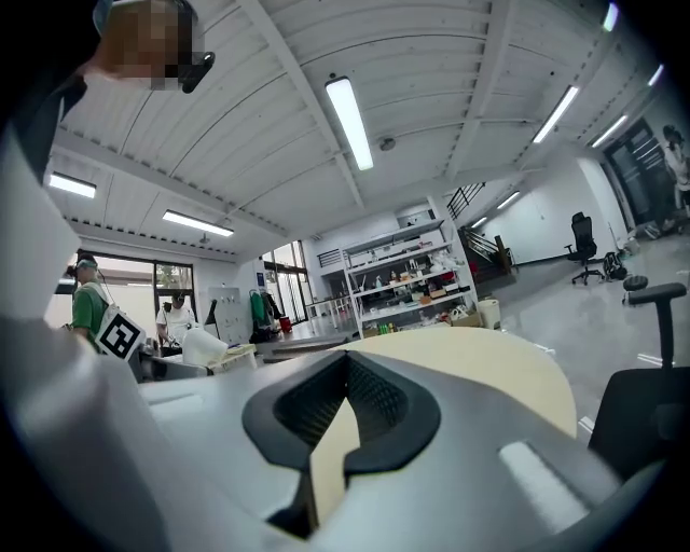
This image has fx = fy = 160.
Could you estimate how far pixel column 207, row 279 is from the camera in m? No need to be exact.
3.1
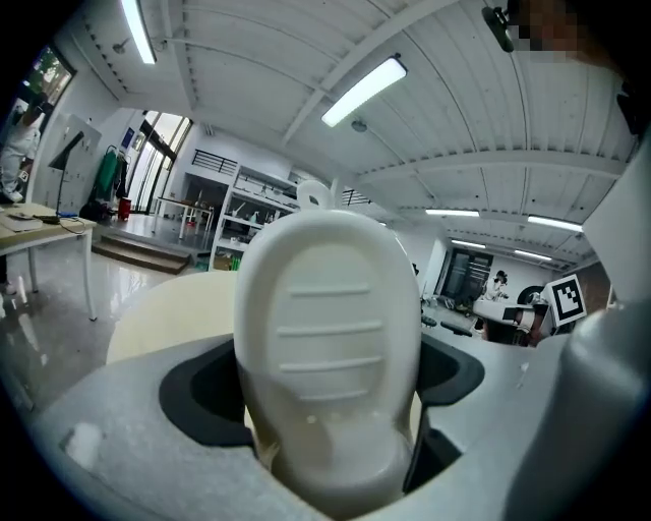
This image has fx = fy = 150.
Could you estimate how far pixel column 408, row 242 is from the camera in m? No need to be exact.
4.9
